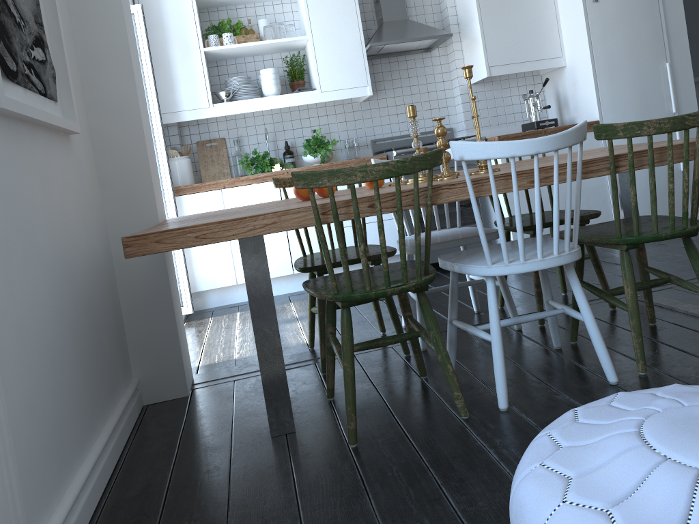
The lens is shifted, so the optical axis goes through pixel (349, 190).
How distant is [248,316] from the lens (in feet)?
12.4

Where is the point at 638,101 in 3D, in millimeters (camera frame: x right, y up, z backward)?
(2074, 639, -4313)

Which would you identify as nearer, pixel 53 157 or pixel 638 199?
pixel 53 157

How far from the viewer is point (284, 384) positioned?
1925mm

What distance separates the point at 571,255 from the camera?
1.89 metres

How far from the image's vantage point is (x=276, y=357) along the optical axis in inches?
75.6

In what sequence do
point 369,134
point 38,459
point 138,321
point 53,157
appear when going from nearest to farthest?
point 38,459, point 53,157, point 138,321, point 369,134

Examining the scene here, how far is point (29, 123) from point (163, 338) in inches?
42.9

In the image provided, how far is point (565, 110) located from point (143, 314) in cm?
359

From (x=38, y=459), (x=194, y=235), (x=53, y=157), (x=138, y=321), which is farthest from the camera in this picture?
(x=138, y=321)

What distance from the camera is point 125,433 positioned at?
2069mm

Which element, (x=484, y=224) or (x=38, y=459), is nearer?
(x=38, y=459)

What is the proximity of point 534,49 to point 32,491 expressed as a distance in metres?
4.21

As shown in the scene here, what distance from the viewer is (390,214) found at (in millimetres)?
4373

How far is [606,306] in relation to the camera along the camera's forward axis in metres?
2.76

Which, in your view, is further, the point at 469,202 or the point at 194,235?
the point at 469,202

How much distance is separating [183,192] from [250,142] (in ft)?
2.57

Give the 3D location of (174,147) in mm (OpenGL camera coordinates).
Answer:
(-1273, 315, -4369)

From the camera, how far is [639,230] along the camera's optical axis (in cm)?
206

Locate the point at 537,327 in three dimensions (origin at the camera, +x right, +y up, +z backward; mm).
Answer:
(820, -596, -2620)

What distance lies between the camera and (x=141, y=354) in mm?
2409

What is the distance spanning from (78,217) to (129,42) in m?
0.79

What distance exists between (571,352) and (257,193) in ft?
8.27
